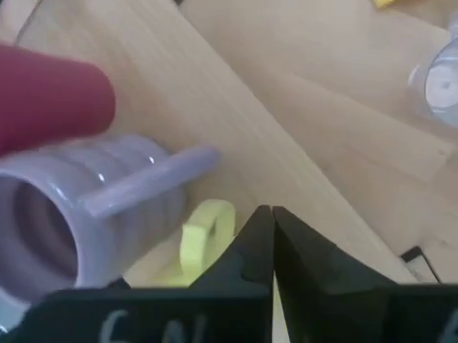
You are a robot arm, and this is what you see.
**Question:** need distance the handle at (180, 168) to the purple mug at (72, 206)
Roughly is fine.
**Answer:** I get 0.05 metres.

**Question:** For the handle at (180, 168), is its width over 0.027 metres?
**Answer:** no

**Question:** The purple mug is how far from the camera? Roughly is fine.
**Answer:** About 0.14 metres.

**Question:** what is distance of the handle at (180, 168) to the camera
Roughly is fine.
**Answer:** The handle at (180, 168) sits about 0.15 metres away.

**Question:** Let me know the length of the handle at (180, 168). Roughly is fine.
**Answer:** It's 0.07 metres long.

